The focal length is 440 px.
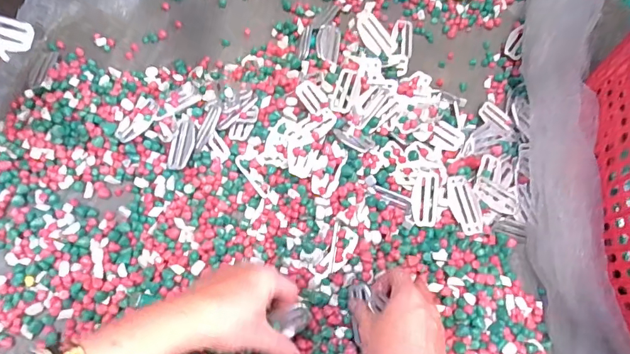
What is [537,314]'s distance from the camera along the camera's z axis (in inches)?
18.48

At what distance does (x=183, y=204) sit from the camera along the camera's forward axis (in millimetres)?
488

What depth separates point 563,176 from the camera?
46.2 cm

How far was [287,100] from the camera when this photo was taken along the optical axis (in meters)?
0.500

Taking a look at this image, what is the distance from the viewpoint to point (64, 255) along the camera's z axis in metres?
0.456

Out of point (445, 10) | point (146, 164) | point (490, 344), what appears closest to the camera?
point (490, 344)

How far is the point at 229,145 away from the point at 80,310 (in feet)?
0.759

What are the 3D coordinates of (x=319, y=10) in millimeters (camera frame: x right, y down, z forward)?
(6, -223, 581)

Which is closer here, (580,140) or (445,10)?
(580,140)

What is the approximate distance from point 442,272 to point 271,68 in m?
0.311

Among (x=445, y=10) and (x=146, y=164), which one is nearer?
(x=146, y=164)

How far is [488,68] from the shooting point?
1.869 ft

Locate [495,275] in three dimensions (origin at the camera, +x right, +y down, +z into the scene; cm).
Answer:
(19.4, 10.6, 46.8)

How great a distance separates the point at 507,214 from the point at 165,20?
0.482m

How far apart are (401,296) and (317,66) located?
291mm

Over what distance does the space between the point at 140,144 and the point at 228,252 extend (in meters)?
0.162

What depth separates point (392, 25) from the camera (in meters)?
0.581

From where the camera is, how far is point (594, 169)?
44.6 centimetres

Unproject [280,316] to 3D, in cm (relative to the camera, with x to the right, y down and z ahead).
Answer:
(-3.2, 12.6, 39.4)

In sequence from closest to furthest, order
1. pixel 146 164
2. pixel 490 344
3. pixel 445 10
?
pixel 490 344, pixel 146 164, pixel 445 10

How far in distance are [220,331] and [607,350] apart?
38.4 centimetres

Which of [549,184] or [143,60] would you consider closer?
[549,184]

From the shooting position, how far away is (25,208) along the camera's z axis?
47.8 centimetres
